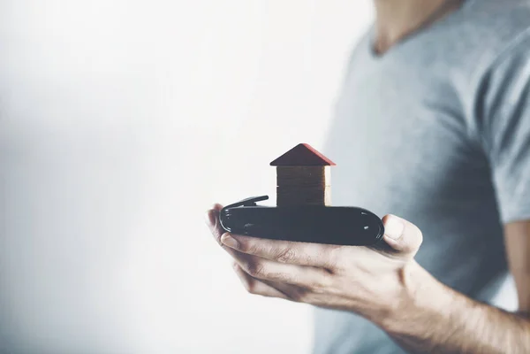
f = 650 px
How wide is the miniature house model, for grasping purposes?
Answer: 4.7 centimetres
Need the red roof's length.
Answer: 4.8 centimetres
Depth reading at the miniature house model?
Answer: 50.6 centimetres
